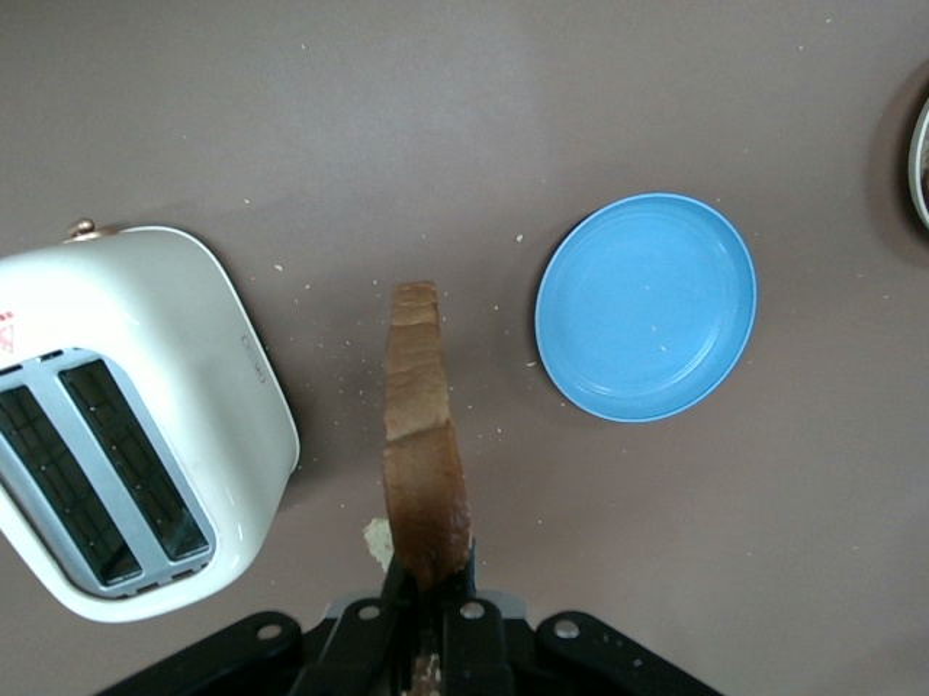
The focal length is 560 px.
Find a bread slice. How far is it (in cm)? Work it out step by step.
Pixel: (424, 477)
Edge pixels: (387, 441), (453, 431)
Apparent size = √((453 − 387)² + (441 − 431)²) = 67 px
Actual size ≈ 1.7 cm
Distance from the camera = focal length × actual size / apparent size = 560 × 1.7 / 67 = 14.2 cm
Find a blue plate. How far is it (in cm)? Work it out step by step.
Pixel: (646, 293)
Edge pixels: (645, 195), (645, 421)
Apparent size = 421 − 195 = 226 px
Actual size ≈ 19.8 cm
Distance from the camera = focal length × actual size / apparent size = 560 × 19.8 / 226 = 49.1 cm
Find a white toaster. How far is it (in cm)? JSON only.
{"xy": [131, 463], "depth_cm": 33.1}
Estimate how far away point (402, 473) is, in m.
0.134
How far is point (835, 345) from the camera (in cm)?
53.9
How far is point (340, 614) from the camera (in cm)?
12.6
